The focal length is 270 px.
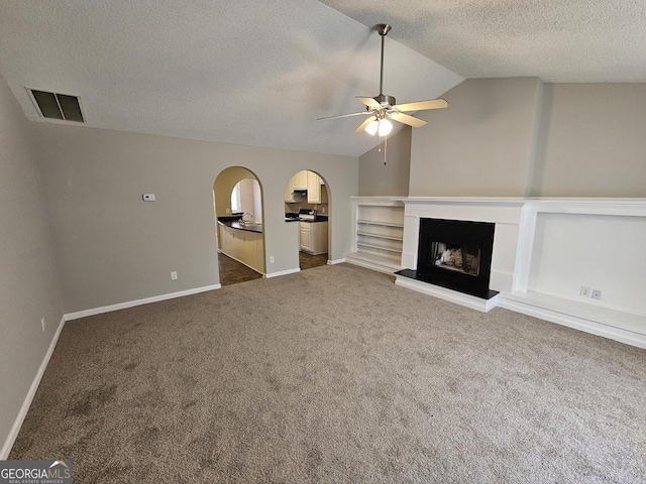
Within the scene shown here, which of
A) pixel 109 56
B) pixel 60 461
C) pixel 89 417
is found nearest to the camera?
pixel 60 461

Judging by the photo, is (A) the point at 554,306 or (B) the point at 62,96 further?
(A) the point at 554,306

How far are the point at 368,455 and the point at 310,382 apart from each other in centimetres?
70

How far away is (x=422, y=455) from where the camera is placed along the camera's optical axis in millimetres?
1531

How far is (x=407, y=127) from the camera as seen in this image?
16.0 feet

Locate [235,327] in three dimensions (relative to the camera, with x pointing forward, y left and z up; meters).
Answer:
(3.06, 0.99, -0.96)

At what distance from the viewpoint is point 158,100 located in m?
2.91

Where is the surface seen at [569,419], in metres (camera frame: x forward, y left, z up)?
(1.77, -1.61, -1.16)

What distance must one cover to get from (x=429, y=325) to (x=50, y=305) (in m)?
4.01

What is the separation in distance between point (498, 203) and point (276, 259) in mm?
3517

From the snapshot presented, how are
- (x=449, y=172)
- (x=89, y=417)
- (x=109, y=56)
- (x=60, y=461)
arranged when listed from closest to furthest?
(x=60, y=461)
(x=89, y=417)
(x=109, y=56)
(x=449, y=172)

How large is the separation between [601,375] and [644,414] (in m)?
0.42

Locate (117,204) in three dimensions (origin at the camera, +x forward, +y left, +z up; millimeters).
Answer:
(3400, 2580, 475)

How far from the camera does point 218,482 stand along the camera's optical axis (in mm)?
1386

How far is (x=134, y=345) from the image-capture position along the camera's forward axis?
2.68 metres

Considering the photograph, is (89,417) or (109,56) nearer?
(89,417)

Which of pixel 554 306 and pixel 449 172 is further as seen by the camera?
pixel 449 172

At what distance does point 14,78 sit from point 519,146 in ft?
16.8

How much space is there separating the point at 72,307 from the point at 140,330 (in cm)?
108

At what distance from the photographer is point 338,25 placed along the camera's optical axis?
238cm

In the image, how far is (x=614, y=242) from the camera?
2.96m

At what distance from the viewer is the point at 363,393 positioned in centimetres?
201

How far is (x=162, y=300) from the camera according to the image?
382 centimetres
